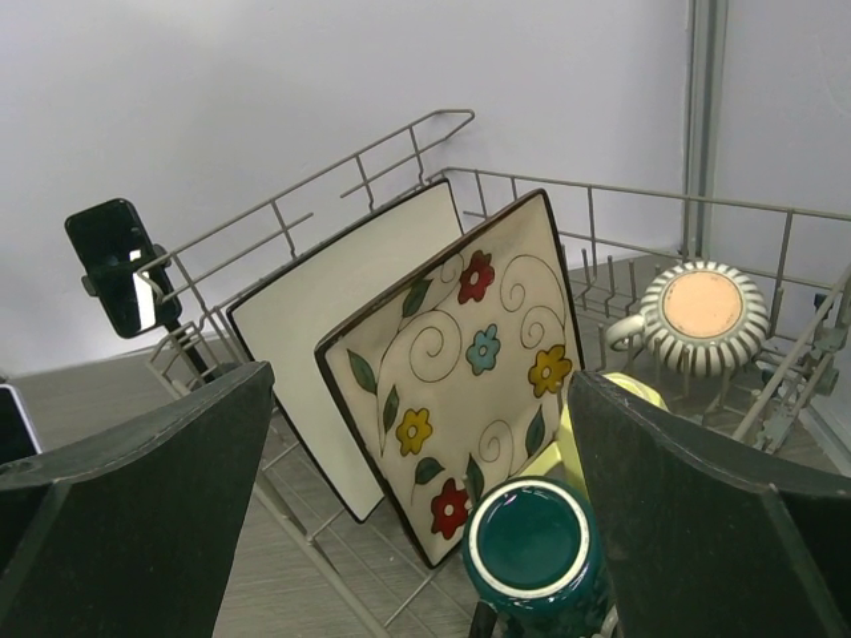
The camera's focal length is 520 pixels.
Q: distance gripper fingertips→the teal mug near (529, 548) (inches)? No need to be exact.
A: 8 inches
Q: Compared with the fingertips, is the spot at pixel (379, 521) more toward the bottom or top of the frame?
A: bottom
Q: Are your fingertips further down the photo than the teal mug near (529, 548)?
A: no
